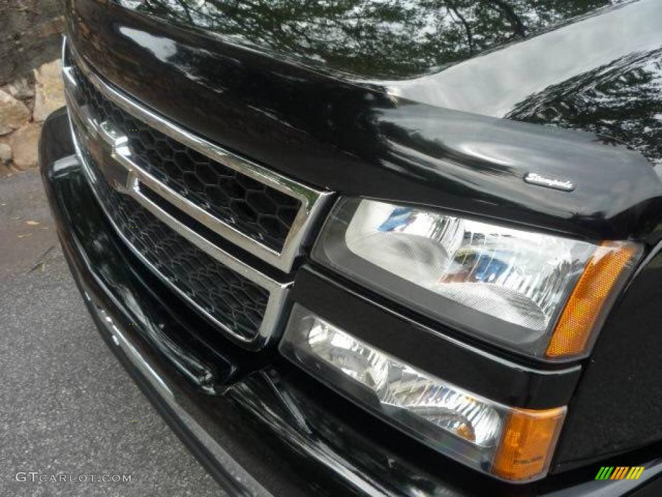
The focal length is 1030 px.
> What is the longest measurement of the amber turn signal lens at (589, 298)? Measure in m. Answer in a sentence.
Judging from the image, the amber turn signal lens at (589, 298) is about 0.19m long.
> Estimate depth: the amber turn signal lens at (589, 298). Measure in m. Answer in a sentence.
The distance between the camera and the amber turn signal lens at (589, 298) comes out to 1.45m.
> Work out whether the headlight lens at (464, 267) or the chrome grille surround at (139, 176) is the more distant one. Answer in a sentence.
Between the chrome grille surround at (139, 176) and the headlight lens at (464, 267), the one that lies farther from the camera is the chrome grille surround.
